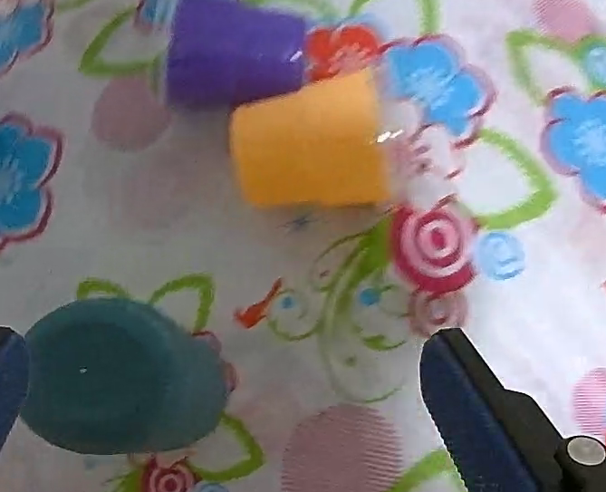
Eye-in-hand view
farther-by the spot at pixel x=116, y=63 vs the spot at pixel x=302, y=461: 7.4 cm
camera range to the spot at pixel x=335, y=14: 34.7 cm
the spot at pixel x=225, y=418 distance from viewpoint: 26.9 cm
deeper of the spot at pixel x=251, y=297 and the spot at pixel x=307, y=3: The spot at pixel x=307, y=3
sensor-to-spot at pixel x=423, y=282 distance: 29.0 cm
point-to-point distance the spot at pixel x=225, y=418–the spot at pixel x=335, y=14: 25.8 cm
